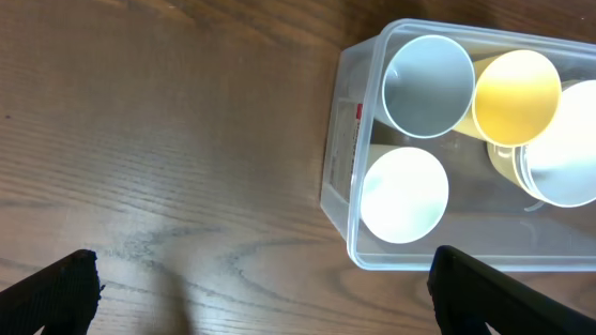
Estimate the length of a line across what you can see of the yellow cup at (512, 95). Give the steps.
True span ≈ 7.5 cm
Opposite edges: (498, 145), (526, 51)
Span in the image = √((526 − 498)² + (145 − 51)²) = 98 px
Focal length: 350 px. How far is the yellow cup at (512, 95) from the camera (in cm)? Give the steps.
Distance from the camera = focal length × true span / span in the image = 350 × 7.5 / 98 = 26.8 cm
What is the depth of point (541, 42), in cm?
25.6
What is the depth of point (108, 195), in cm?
31.7
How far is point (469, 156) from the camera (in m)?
0.373
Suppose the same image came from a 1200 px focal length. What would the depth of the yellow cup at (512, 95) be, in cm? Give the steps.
Distance from the camera = focal length × true span / span in the image = 1200 × 7.5 / 98 = 91.8 cm
